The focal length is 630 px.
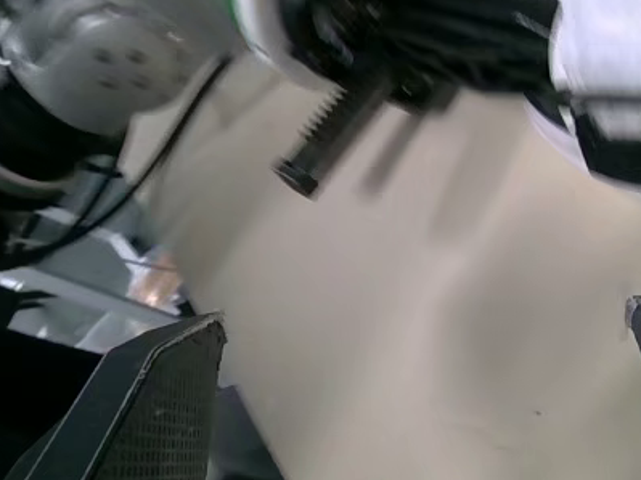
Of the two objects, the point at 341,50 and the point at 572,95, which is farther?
the point at 341,50

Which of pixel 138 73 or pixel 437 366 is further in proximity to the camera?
pixel 138 73

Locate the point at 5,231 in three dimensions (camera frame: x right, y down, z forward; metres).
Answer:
(-0.140, -0.003, 0.296)

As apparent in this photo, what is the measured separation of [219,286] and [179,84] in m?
0.08

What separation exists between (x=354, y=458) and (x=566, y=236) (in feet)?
0.28

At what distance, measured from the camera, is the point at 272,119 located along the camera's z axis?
27.6 centimetres

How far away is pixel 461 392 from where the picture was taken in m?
0.16

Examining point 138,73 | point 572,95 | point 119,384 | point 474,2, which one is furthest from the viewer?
point 138,73

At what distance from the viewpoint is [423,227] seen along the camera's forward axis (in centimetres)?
18.8

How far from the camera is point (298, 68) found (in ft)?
0.65

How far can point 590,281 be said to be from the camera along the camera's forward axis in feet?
0.46

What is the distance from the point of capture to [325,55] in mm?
193

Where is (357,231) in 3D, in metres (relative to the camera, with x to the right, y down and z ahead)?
(0.013, -0.002, 0.208)

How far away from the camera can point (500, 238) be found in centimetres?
16.5

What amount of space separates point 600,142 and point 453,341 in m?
0.07

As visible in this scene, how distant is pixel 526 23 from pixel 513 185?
1.73 inches

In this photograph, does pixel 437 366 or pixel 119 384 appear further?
pixel 437 366

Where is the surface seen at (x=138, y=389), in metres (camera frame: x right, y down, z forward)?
(-0.021, 0.017, 0.073)

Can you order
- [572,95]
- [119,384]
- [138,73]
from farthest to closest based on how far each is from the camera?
[138,73], [572,95], [119,384]

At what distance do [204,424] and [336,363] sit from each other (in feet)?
0.33

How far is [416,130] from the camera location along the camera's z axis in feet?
0.68

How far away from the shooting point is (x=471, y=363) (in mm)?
158

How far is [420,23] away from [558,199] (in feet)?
0.20
